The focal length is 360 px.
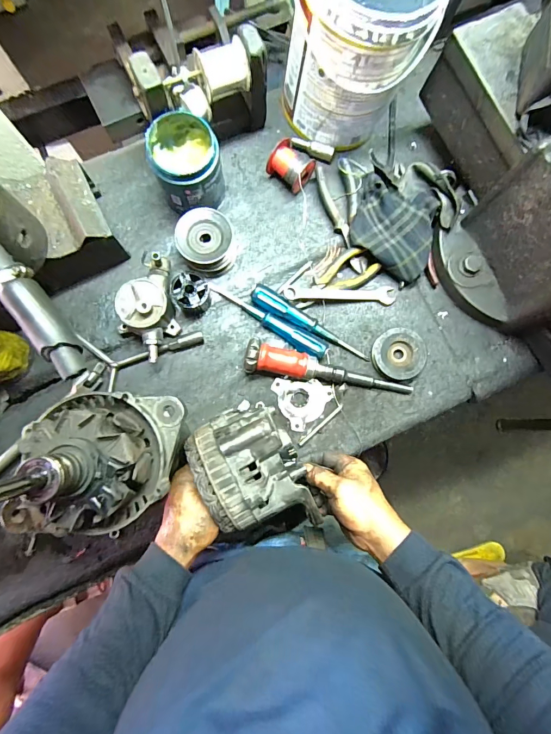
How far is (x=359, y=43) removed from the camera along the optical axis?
408mm

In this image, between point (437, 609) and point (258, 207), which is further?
point (258, 207)

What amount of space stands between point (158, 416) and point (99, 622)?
0.684ft

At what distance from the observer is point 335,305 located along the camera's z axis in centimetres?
54.4

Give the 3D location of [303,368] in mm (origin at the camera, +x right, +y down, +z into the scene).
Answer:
(39, 3, 497)

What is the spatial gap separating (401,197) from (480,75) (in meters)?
0.152

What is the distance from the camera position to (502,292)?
512 mm

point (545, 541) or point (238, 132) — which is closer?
point (238, 132)

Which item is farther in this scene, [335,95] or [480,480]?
[480,480]

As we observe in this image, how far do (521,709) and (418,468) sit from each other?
3.528 ft

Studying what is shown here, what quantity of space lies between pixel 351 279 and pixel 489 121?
0.249 metres

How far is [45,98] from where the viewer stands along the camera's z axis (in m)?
0.842

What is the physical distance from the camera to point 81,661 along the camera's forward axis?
32.4 cm

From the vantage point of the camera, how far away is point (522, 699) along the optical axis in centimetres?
28.6

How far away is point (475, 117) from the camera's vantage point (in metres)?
0.467

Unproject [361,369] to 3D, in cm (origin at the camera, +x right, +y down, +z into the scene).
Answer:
(13.0, 0.4, 53.7)

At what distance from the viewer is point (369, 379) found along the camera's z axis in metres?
0.515

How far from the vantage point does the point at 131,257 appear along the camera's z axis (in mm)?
539

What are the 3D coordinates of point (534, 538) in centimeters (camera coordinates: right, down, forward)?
(96.4, 63.8, 131.2)

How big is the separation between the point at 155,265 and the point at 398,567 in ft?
1.571

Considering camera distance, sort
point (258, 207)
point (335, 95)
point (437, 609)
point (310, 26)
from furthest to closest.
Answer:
1. point (258, 207)
2. point (335, 95)
3. point (310, 26)
4. point (437, 609)

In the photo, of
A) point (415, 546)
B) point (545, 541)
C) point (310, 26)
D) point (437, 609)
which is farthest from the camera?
point (545, 541)

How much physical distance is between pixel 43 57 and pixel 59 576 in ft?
7.402
